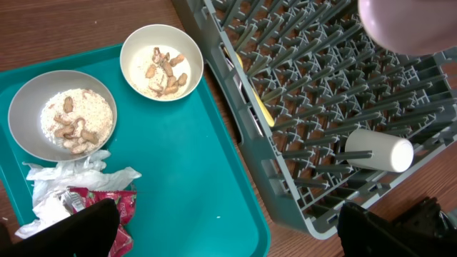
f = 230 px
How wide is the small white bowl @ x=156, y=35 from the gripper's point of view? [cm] roughly 12.0cm
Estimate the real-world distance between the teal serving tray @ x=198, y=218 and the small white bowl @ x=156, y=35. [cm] roughly 29.7cm
